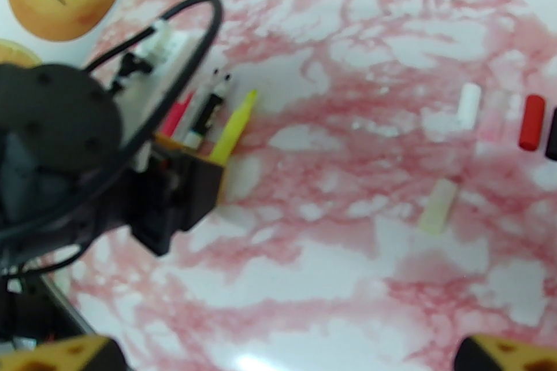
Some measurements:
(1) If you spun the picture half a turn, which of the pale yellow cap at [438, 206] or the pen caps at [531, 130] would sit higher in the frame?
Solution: the pale yellow cap
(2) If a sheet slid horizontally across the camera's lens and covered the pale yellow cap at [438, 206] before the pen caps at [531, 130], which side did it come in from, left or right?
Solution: left
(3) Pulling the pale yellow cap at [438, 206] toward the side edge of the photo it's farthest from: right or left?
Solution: left
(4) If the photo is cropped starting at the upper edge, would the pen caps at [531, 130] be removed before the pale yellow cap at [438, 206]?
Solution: yes
